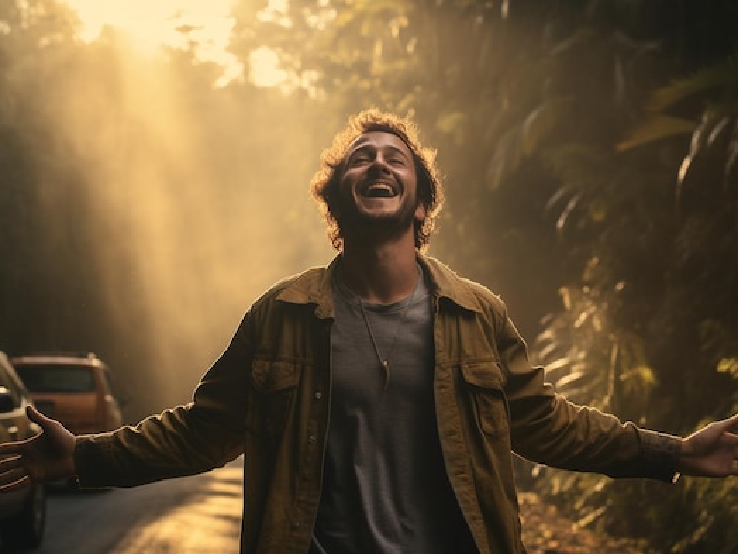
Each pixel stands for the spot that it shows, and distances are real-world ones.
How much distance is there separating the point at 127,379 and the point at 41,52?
14666mm

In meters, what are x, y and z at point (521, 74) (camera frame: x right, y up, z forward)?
(1.73, 2.29, 16.58)

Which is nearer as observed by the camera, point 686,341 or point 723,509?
point 723,509

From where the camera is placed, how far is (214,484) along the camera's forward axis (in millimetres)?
21435

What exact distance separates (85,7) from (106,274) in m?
8.15

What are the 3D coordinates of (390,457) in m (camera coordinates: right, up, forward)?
(0.06, -0.49, 4.01)

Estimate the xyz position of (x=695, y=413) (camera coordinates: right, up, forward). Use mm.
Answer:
(2848, -1193, 12820)

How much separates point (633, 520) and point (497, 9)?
6.98 m

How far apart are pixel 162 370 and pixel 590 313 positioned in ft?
149

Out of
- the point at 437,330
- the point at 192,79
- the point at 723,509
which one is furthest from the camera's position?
the point at 192,79

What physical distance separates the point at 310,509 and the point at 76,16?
125 feet

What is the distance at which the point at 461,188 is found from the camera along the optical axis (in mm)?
19431

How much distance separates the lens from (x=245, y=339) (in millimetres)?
4346

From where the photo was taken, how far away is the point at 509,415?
4.32 meters

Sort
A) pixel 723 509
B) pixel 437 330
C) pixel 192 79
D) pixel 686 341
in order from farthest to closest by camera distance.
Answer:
pixel 192 79
pixel 686 341
pixel 723 509
pixel 437 330

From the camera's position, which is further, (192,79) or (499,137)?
(192,79)

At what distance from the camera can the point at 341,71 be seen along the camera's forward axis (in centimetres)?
2949

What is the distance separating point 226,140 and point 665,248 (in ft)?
186

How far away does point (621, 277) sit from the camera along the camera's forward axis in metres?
14.2

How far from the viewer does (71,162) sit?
126 ft

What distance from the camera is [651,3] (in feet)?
44.8

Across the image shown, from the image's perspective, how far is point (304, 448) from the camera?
4.02 meters

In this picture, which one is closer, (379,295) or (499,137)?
(379,295)
